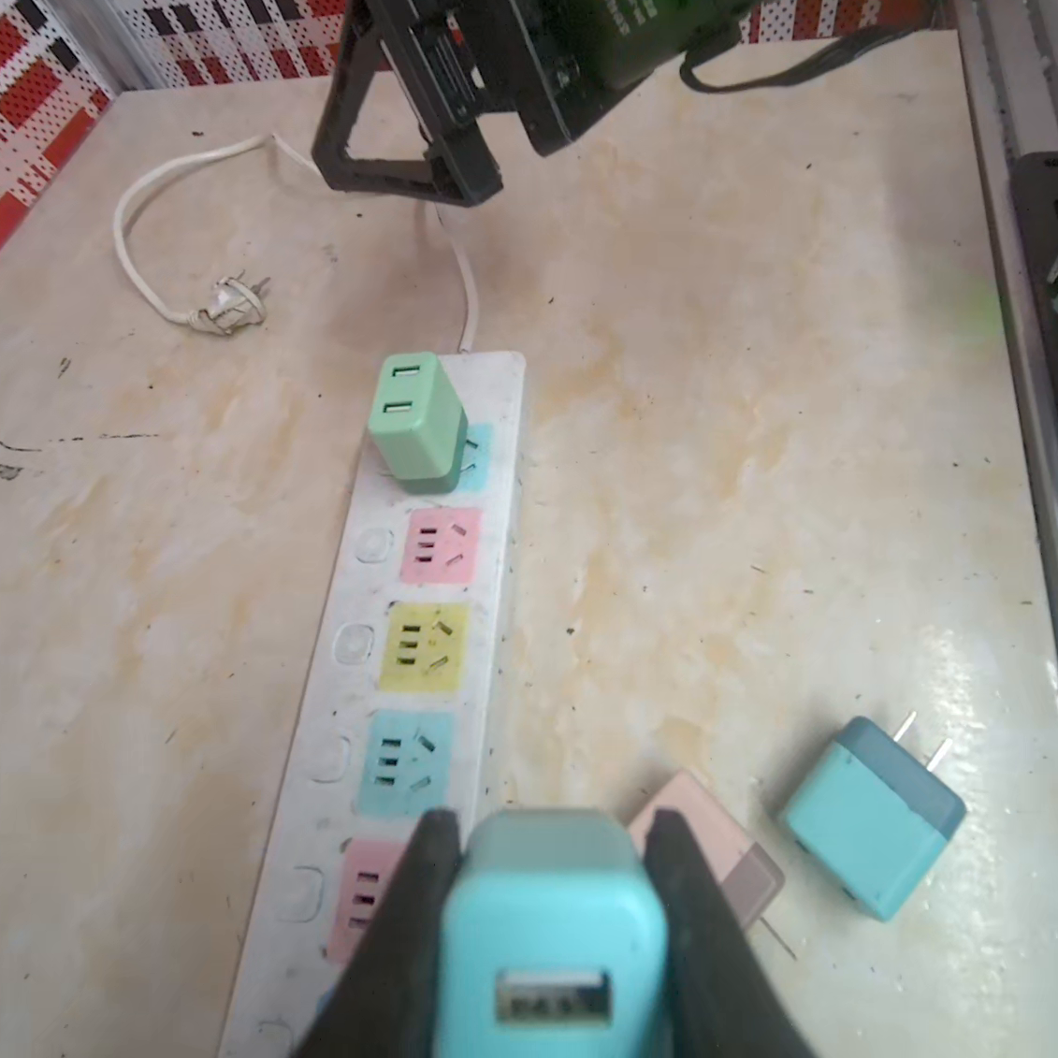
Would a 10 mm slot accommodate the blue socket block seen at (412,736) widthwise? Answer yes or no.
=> No
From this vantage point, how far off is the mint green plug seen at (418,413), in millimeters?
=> Around 251 mm
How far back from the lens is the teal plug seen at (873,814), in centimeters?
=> Around 20.6 cm
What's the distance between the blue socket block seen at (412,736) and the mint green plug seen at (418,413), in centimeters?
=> Around 11.7 cm
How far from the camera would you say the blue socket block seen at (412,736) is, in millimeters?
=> Around 240 mm
